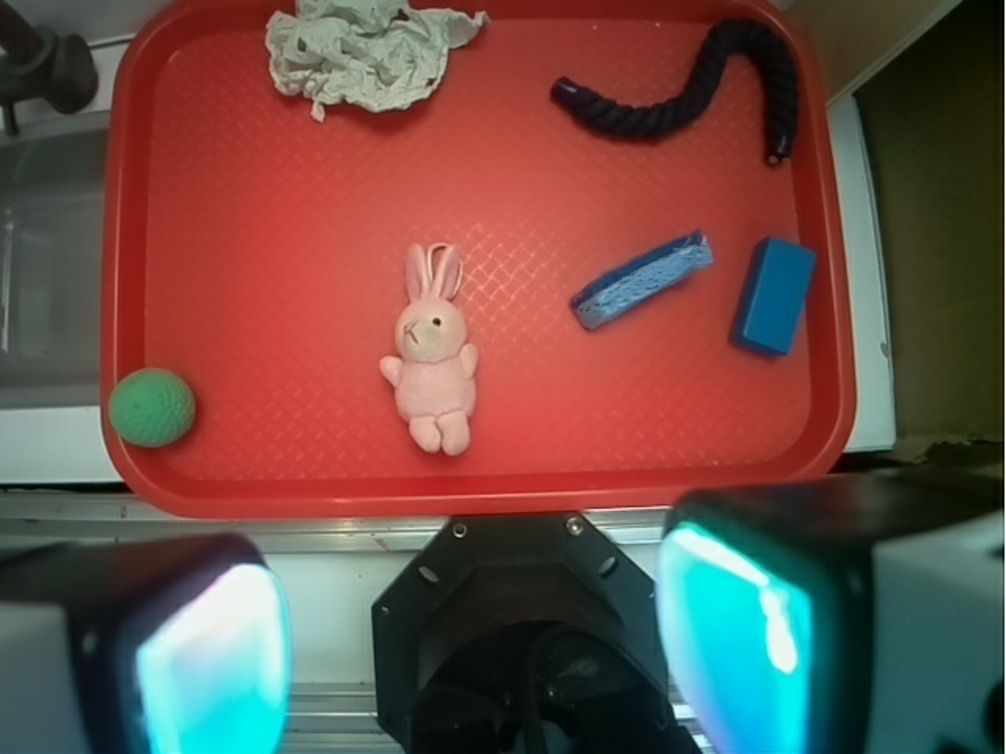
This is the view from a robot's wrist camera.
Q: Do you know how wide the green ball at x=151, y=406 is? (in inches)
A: 1.6
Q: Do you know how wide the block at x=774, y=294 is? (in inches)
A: 1.3
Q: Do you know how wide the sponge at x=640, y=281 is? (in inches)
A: 0.8
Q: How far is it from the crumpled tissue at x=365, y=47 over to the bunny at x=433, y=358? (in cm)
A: 17.2
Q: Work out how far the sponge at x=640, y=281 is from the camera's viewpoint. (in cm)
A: 26.2
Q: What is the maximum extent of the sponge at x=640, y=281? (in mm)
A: 74
